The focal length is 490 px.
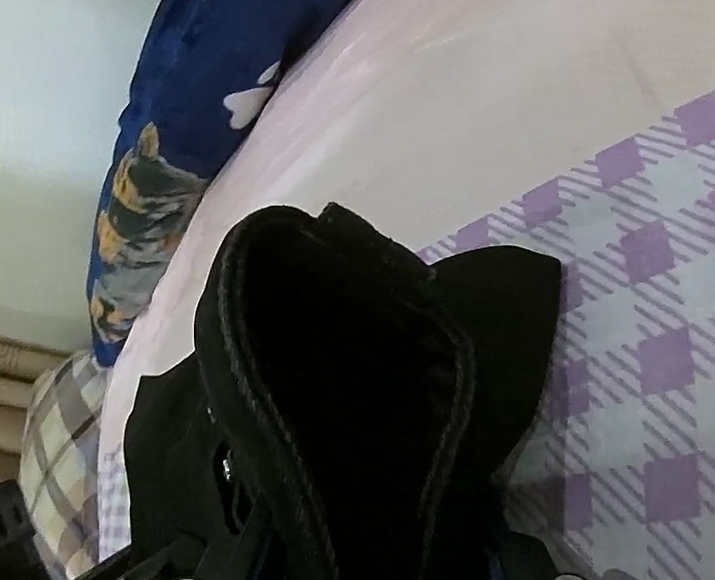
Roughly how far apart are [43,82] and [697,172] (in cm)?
64.4

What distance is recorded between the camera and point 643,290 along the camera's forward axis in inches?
3.85

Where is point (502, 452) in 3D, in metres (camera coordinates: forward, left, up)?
(0.109, -0.034, -0.038)

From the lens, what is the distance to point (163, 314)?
0.51 meters

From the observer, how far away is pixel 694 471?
7.5cm

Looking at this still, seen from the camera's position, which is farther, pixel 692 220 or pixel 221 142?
pixel 221 142

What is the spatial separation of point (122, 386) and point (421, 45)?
0.60 meters

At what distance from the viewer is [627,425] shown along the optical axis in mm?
91

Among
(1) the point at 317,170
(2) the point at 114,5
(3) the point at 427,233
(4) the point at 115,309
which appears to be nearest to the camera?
(3) the point at 427,233

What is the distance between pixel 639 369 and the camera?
0.306 ft

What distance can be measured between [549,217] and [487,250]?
20 millimetres

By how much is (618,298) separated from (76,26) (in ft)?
1.87

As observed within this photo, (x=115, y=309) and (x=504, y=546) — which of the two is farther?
(x=115, y=309)

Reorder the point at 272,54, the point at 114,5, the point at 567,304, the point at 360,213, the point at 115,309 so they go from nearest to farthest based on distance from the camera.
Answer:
the point at 567,304 < the point at 360,213 < the point at 272,54 < the point at 114,5 < the point at 115,309

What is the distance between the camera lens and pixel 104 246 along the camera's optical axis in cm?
54.1

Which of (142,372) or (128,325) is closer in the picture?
(142,372)

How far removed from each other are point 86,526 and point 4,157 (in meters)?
0.62

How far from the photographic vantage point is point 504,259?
127mm

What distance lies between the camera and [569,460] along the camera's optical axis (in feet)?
0.33

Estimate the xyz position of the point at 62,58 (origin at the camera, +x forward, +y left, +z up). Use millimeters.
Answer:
(455, 337, 283)

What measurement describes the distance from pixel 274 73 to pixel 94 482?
2.458 ft

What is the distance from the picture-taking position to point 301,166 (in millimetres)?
291

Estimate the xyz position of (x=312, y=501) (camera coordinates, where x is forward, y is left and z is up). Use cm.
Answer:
(7.5, 0.8, -3.4)
